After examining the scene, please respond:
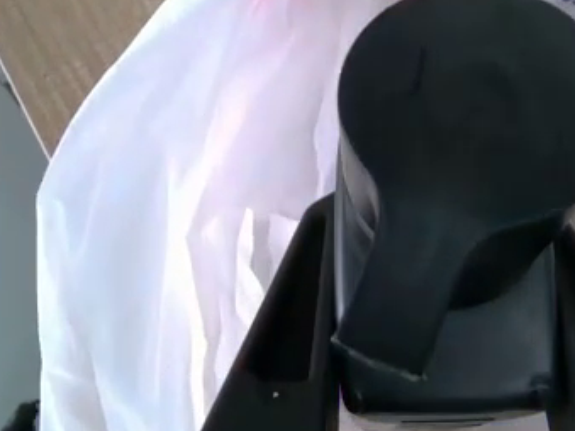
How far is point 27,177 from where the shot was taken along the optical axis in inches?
32.55

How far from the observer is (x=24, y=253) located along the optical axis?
0.791m

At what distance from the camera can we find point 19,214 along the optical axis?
80.7 centimetres

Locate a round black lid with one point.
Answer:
[475,90]

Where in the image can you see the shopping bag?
(161,228)

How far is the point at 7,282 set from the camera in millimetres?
780
